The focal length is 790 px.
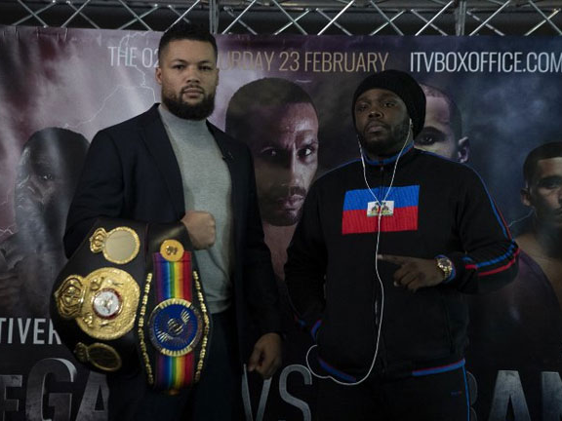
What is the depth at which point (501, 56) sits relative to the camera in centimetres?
374

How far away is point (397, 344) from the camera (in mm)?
2356

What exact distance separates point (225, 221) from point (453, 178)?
28.6 inches

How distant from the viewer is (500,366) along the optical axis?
369 centimetres

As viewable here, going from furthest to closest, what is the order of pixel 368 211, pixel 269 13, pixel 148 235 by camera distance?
pixel 269 13 > pixel 368 211 > pixel 148 235

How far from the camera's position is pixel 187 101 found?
240cm

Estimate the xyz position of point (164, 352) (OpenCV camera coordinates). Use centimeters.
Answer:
(-31, 37, 208)

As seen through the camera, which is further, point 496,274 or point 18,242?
point 18,242

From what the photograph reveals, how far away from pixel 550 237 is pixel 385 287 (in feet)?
5.31

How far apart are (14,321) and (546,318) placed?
2.50 m

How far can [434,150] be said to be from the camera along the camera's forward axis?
3.77 metres

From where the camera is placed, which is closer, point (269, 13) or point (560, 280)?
point (560, 280)

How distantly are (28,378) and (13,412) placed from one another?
0.17 m

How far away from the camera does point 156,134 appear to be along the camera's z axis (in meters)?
2.36

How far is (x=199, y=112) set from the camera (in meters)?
2.43

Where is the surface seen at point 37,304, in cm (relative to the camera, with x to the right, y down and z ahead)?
(-115, 44, 374)

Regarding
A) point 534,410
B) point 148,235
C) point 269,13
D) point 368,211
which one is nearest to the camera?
point 148,235

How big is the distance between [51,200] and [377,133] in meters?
1.88

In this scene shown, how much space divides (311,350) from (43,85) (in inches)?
70.6

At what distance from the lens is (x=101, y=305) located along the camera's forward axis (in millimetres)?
2053

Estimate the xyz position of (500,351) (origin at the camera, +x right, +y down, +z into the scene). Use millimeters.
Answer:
(1026, 661, 3700)

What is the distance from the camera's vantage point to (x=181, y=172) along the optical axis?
7.75ft
